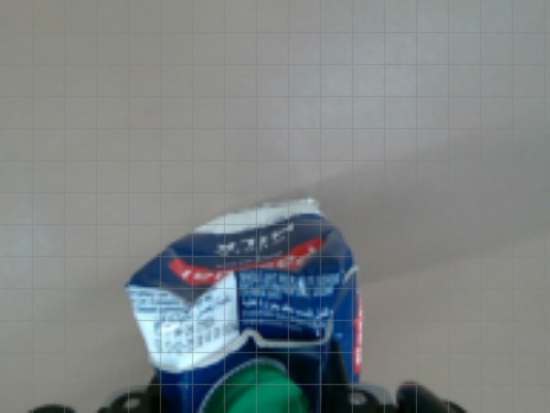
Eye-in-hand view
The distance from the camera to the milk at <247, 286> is thirteen centimetres.
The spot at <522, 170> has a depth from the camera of thirty-one centimetres.
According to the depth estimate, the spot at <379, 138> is thirty-one centimetres from the camera.
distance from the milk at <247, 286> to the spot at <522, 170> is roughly twenty-seven centimetres
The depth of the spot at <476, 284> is thirty-two centimetres.
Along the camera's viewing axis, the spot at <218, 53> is thirty-two centimetres out.
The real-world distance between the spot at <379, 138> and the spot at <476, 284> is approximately thirteen centimetres.
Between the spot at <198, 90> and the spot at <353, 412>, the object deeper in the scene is the spot at <198, 90>.
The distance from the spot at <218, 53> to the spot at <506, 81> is twenty-one centimetres.
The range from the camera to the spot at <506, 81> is thirty centimetres.
